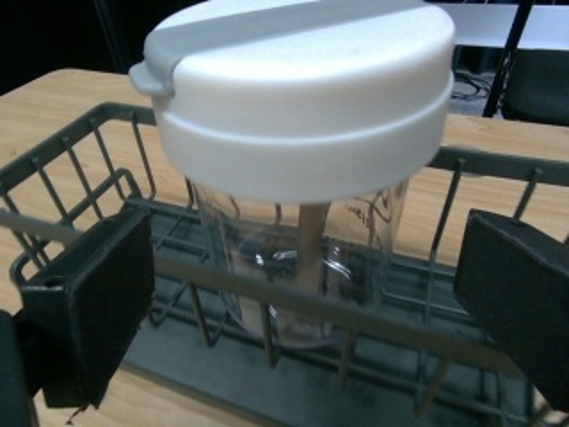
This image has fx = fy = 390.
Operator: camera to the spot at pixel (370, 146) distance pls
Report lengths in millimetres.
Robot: 85
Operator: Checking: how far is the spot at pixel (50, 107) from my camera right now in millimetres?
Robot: 452
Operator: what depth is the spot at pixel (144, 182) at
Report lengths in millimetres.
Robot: 324
